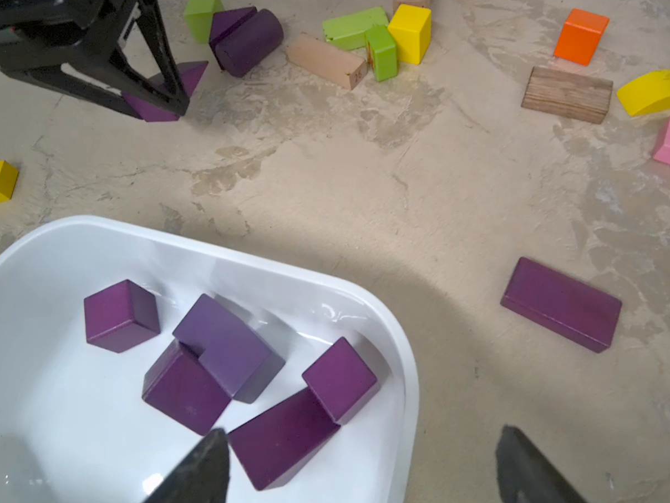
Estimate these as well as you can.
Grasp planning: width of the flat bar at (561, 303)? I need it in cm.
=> 3.2 cm
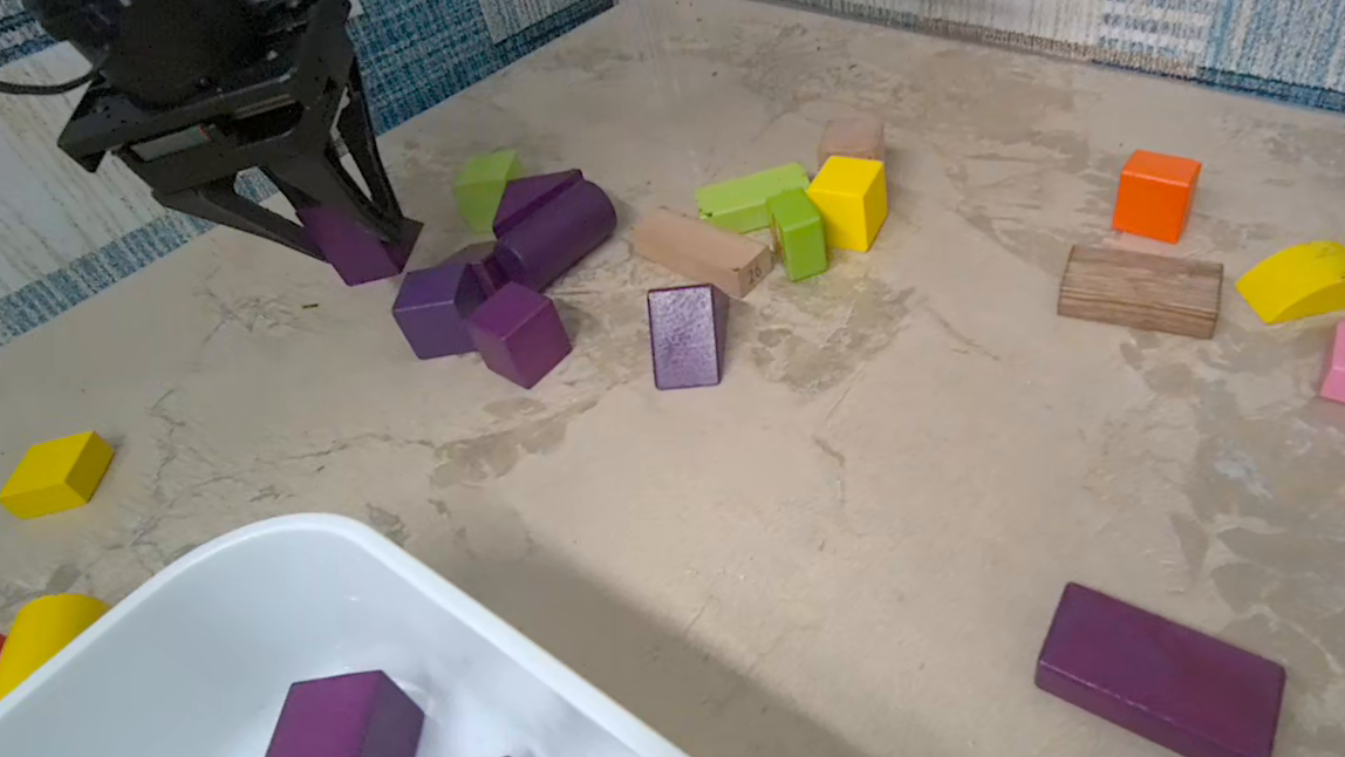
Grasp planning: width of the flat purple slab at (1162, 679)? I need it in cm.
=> 3.2 cm
